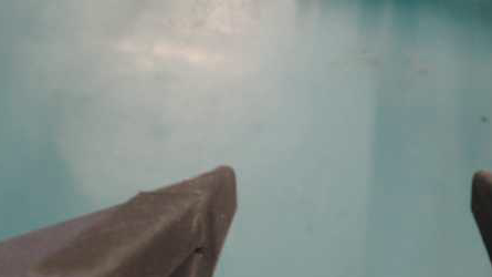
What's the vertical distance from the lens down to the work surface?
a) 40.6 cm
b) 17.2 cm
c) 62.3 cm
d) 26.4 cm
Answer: d)
